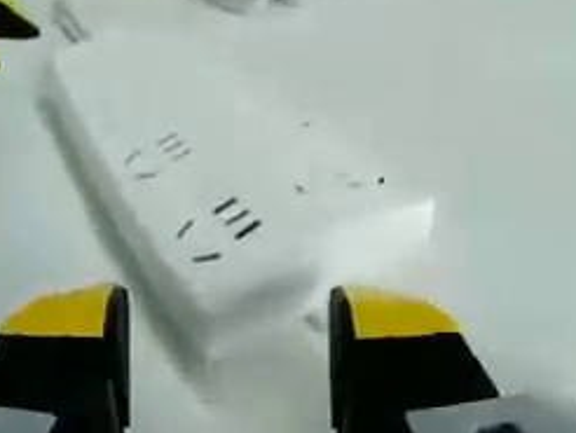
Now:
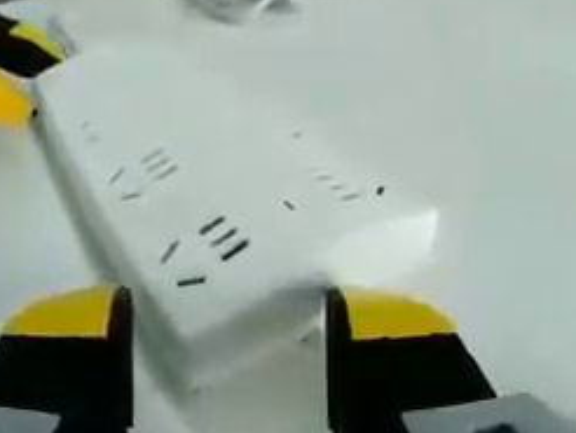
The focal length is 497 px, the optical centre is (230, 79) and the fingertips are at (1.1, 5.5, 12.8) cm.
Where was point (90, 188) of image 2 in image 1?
[106, 166]
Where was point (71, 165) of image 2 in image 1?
[84, 143]
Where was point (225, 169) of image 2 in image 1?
[237, 154]
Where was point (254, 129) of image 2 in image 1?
[260, 117]
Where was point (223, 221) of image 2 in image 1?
[236, 202]
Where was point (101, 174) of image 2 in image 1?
[118, 154]
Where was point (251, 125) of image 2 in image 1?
[258, 113]
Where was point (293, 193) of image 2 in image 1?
[304, 178]
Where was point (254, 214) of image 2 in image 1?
[265, 196]
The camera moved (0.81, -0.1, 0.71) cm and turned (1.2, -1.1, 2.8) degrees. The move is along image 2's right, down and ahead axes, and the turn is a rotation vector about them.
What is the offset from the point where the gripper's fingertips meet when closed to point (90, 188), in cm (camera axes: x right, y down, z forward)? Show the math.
Same point in image 1: (106, 166)
Lens distortion: too large to triangulate
Estimated depth ≈ 17.2 cm
Right of the camera ≈ -5.1 cm
Down from the camera ≈ 3.9 cm
Offset = (right, down, depth) - fingertips = (-5.1, 3.9, 17.2) - (1.1, 5.5, 12.8) = (-6.2, -1.6, 4.4) cm
Would closing now pinch that exact spot? no
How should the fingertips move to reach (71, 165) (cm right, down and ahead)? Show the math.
Same point in image 1: (84, 143)
Lens distortion: too large to triangulate
Estimated depth ≈ 19.6 cm
Right of the camera ≈ -6.6 cm
Down from the camera ≈ 3.5 cm
Offset = (right, down, depth) - fingertips = (-6.6, 3.5, 19.6) - (1.1, 5.5, 12.8) = (-7.7, -2.0, 6.8) cm
Would closing now pinch that exact spot? no
